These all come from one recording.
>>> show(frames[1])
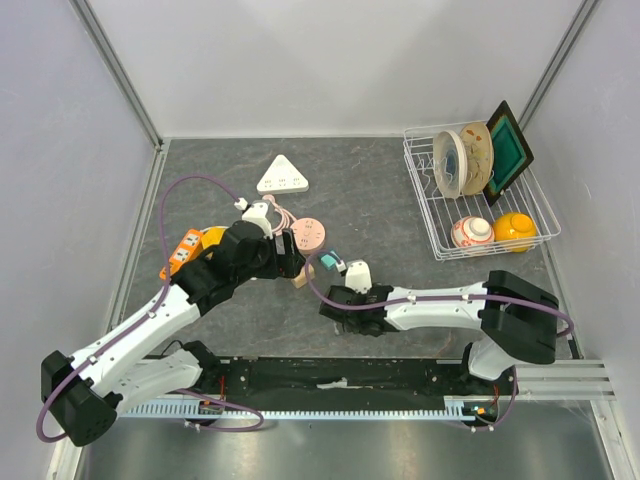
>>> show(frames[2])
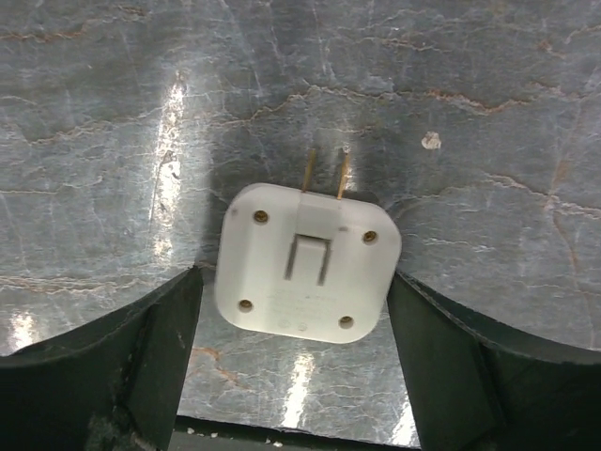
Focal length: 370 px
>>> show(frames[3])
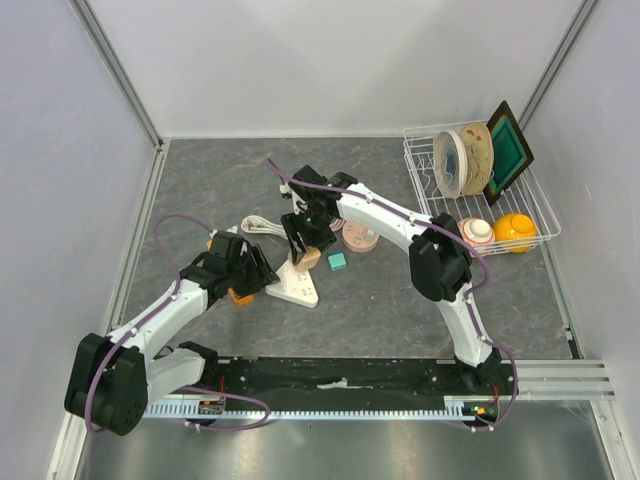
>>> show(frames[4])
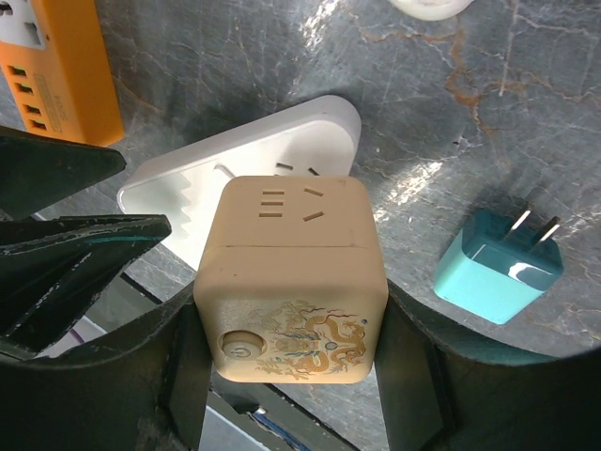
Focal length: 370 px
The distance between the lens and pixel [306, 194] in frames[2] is 13.1 cm.
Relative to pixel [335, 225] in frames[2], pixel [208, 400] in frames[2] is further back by 4.6 cm.
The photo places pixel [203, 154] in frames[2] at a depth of 13.7 cm.
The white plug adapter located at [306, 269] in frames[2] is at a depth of 13.5 cm.
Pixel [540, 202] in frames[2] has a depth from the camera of 14.7 cm.
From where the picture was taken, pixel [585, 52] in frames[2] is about 12.9 cm away.
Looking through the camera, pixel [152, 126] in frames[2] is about 13.4 cm away.
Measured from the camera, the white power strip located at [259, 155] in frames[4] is 16.6 cm away.
